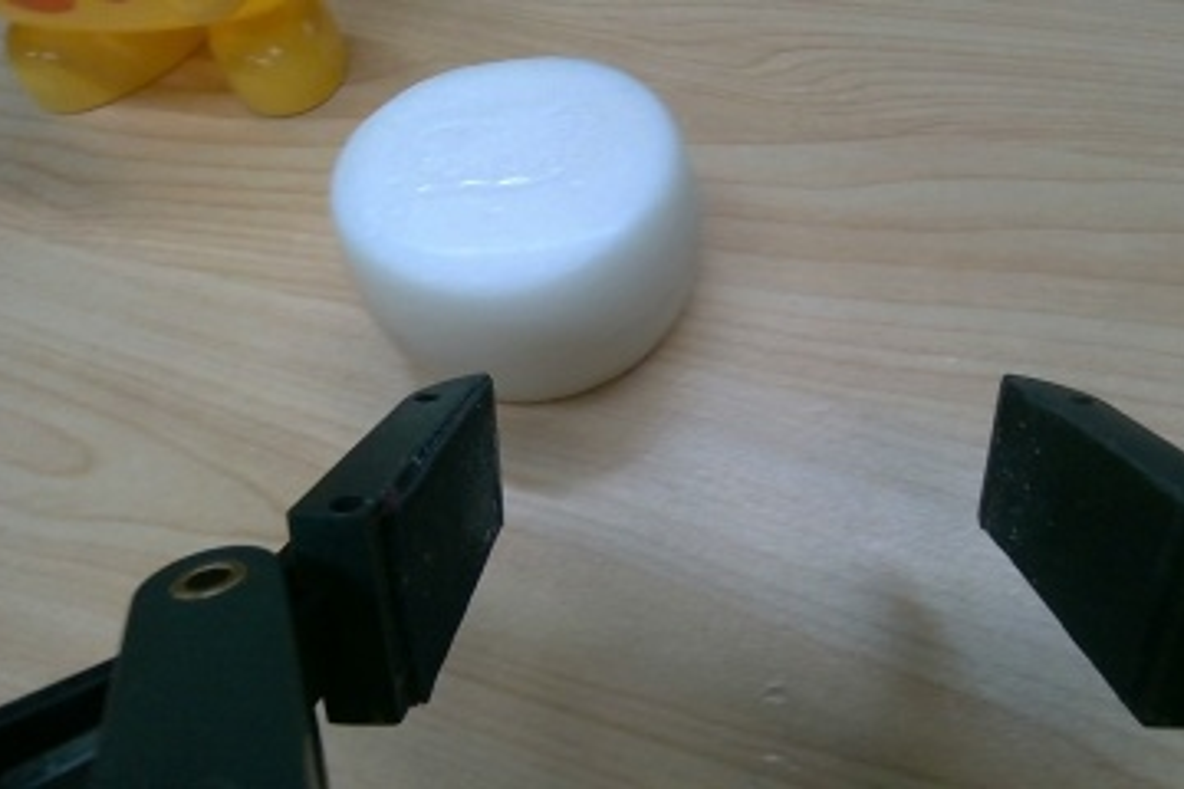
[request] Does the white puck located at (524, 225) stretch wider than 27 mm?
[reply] yes
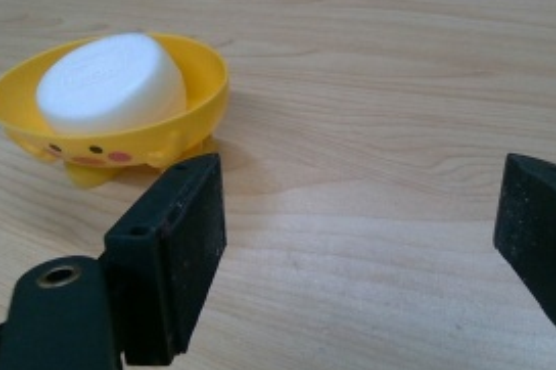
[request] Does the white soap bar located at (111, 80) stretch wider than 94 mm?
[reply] no
